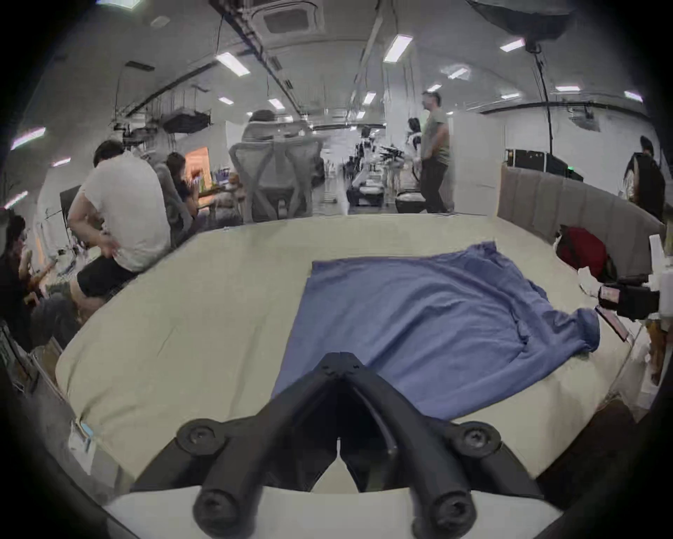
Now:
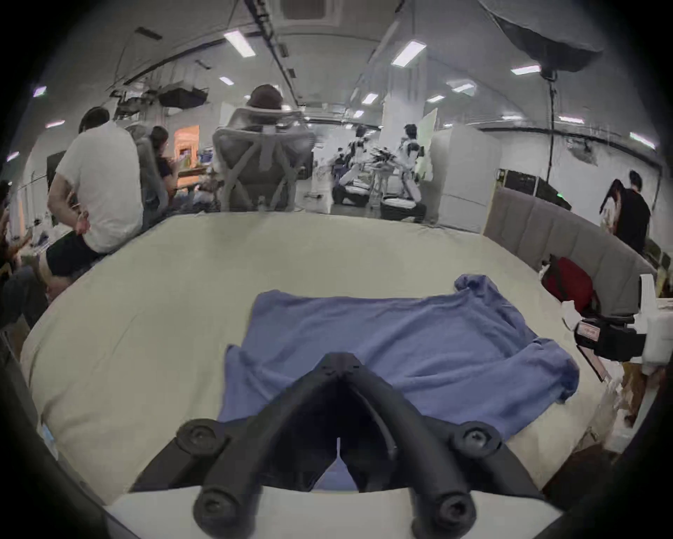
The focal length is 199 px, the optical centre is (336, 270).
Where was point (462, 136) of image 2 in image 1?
[463, 122]
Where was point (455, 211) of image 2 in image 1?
[468, 197]
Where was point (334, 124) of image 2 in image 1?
[338, 128]
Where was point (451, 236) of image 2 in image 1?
[465, 221]
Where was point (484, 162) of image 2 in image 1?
[489, 144]
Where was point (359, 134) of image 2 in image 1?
[364, 134]
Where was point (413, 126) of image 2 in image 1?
[416, 120]
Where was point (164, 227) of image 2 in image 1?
[192, 244]
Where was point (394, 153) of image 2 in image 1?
[401, 148]
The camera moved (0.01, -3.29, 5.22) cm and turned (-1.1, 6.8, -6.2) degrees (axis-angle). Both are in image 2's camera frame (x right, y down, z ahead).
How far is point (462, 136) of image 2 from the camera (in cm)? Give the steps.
Match in image 1: (463, 122)
Lens distortion: too large to triangulate
Estimated depth: about 218.5 cm
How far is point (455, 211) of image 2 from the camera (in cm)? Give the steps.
Match in image 1: (468, 197)
Lens distortion: too large to triangulate
Estimated depth: about 277.1 cm
